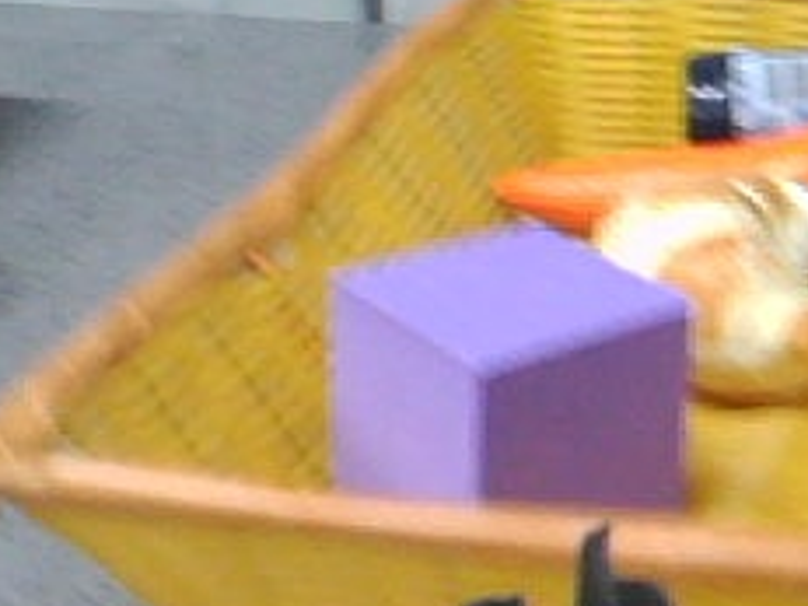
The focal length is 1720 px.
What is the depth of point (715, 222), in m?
0.463
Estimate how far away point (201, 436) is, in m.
0.382
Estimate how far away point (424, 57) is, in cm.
56.9
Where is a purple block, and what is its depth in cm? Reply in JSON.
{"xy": [501, 366], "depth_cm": 34.8}
